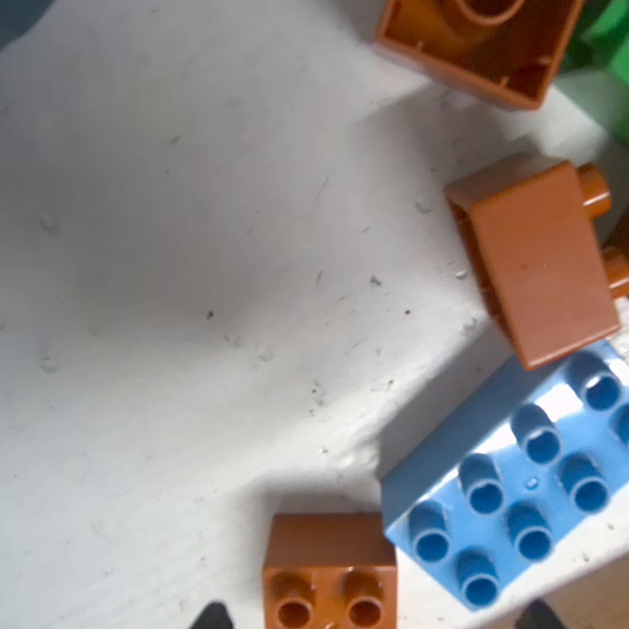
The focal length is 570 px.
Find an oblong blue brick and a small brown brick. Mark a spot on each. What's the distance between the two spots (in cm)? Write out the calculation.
Oblong blue brick: at (531, 478), depth ≈ 12.7 cm
Small brown brick: at (330, 601), depth ≈ 13.5 cm
Offset in the image plane ≈ 5.4 cm
Depth offset = 13.5 − 12.7 = 0.8 cm
Total distance = √(offset in the image plane² + depth offset²) = √(5.4² + 0.8²) = 5.5 cm
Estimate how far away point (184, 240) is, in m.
0.13
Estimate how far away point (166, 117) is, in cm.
12.3
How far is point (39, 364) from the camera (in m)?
0.14
